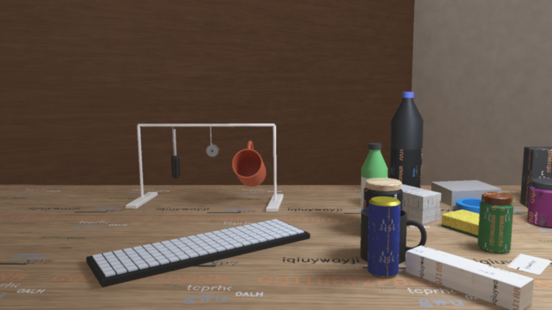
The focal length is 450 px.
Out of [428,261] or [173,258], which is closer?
[428,261]

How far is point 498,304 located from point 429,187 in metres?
0.823

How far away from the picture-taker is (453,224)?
1029mm

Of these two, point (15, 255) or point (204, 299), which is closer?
point (204, 299)

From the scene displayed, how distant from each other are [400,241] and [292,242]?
0.234 m

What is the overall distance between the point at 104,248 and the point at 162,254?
0.161 m

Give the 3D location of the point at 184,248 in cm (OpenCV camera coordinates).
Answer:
(-18.0, 18.3, 89.0)

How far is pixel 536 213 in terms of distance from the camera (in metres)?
1.051

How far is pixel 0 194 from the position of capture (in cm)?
143.8

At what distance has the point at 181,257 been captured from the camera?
33.13 inches

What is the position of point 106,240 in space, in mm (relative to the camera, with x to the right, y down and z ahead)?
(-371, 188, 989)

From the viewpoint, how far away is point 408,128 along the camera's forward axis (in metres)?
1.232

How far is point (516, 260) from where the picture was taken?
85.1 cm

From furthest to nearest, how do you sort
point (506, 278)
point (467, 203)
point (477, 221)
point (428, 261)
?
point (467, 203) > point (477, 221) > point (428, 261) > point (506, 278)

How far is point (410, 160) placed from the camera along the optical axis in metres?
1.244

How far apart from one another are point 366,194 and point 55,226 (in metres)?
0.743

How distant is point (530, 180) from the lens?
119.8cm
